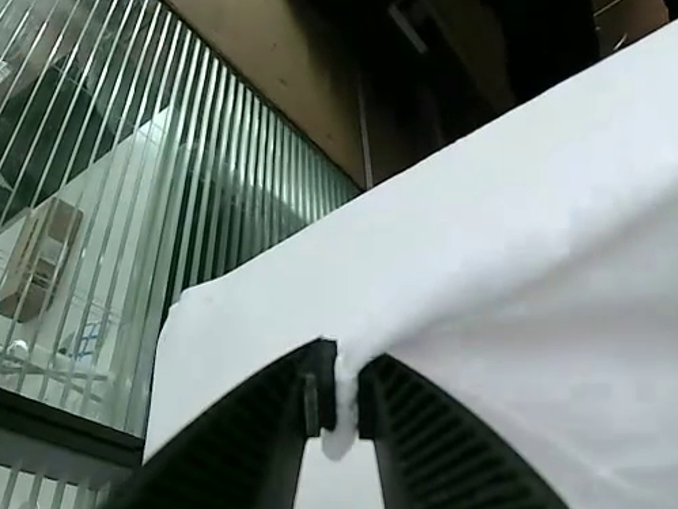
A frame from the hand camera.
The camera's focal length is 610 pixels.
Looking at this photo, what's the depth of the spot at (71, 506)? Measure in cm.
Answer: 72.3 centimeters
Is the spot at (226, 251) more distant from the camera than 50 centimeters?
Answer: yes
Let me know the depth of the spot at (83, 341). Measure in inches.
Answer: 34.9 inches
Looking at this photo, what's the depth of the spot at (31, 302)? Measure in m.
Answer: 0.854 meters
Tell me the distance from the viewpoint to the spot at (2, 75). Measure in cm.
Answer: 98.5 centimeters
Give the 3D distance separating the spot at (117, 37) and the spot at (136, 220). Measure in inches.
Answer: 15.6 inches
